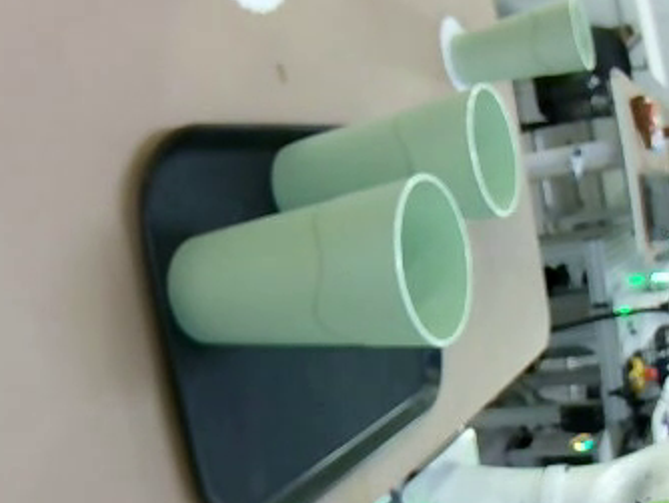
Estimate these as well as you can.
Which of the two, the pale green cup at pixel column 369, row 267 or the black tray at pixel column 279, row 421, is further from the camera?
the black tray
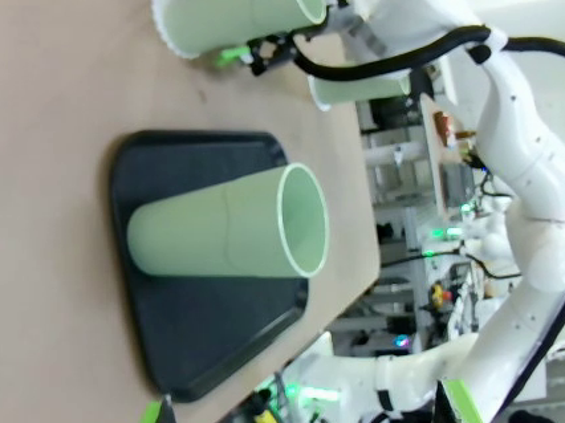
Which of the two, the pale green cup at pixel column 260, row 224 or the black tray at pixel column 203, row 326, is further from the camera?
the black tray
